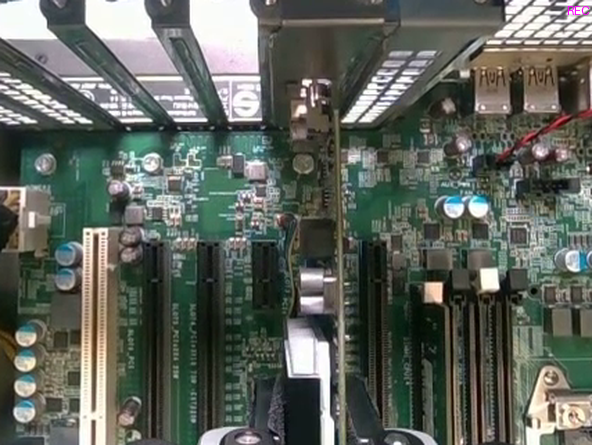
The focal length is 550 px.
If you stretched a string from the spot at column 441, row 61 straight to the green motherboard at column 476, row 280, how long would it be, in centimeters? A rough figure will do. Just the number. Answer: 10
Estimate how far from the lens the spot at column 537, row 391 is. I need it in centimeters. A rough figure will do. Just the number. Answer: 21
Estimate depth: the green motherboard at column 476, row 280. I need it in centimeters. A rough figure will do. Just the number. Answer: 20
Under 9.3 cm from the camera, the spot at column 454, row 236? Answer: no
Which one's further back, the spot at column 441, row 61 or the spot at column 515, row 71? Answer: spot at column 515, row 71
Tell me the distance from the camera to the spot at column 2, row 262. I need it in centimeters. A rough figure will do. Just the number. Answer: 20
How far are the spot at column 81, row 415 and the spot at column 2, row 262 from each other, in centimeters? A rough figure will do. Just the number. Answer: 6
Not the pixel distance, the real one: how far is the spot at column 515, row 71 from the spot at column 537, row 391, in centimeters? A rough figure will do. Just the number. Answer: 12
